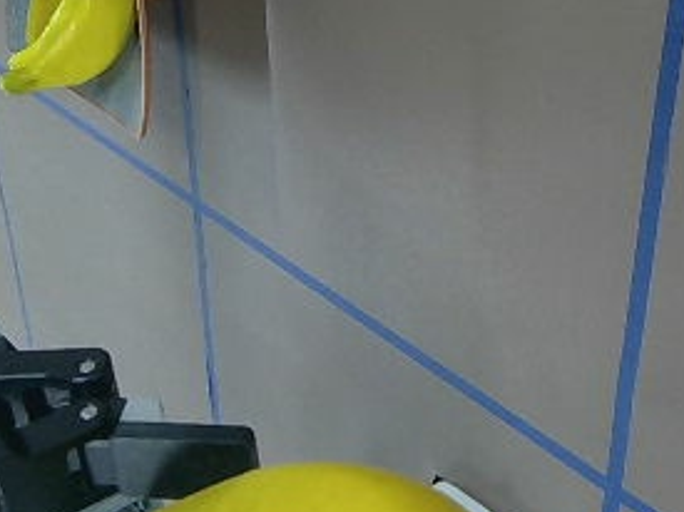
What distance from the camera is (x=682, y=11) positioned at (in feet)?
1.53

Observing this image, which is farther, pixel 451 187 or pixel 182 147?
pixel 182 147

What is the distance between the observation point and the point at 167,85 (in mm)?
843

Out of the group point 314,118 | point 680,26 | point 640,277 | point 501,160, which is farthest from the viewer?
point 314,118

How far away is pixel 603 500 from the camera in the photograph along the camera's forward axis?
0.63 m

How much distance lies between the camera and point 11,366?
1.067ft

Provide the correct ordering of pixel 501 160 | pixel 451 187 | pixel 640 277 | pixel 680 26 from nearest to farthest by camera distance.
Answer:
1. pixel 680 26
2. pixel 640 277
3. pixel 501 160
4. pixel 451 187

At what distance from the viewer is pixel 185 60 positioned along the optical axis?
80.8 centimetres

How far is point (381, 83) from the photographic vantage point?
64.0 cm

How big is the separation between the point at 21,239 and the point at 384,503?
109.0 cm

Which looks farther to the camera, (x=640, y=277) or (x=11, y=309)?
(x=11, y=309)

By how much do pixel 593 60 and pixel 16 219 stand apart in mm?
850

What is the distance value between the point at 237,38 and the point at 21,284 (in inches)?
25.74

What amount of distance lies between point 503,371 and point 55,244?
0.63 meters

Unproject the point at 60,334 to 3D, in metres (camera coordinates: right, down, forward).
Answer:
(-0.304, 0.084, 1.250)

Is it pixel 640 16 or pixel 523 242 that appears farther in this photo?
pixel 523 242

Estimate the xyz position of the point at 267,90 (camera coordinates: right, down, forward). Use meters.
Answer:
(-0.048, -0.107, 0.737)

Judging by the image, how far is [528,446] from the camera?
661 mm

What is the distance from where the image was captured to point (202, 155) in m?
0.84

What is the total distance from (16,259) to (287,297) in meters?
0.56

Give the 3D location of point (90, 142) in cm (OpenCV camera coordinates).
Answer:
(-21.8, -9.9, 99.2)

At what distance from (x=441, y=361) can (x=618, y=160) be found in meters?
0.22

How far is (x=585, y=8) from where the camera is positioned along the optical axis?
505 mm
